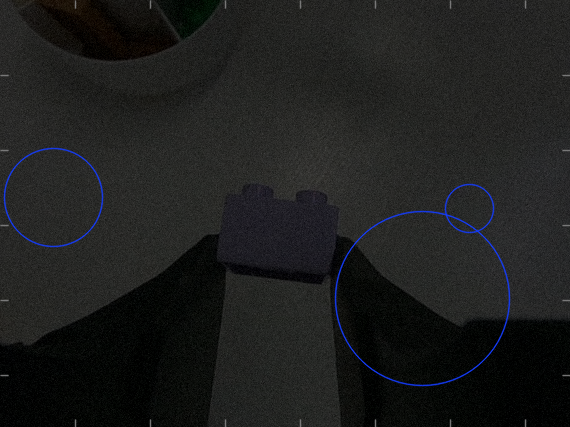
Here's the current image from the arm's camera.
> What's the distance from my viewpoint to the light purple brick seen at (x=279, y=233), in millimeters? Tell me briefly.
130 mm from the camera.
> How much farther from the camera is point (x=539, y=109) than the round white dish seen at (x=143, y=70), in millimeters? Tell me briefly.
It's 85 mm farther away.
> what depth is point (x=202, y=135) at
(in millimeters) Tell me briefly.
381 mm from the camera.
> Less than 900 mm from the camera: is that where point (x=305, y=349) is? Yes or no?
Yes.
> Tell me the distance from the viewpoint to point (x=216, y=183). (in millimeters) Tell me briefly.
Point (x=216, y=183) sits about 378 mm away.
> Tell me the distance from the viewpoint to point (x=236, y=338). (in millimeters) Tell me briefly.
That's 370 mm.
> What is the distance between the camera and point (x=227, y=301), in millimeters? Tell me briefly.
Somewhere near 372 mm.
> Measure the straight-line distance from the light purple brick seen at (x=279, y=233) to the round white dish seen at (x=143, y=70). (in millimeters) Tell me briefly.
Just about 218 mm.
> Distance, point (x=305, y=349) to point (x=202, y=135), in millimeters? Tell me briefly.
About 184 mm, straight-line.
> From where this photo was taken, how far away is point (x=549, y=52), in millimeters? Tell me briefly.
Close to 394 mm.
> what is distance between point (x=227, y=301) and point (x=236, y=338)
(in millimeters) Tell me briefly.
Best guess: 28 mm.
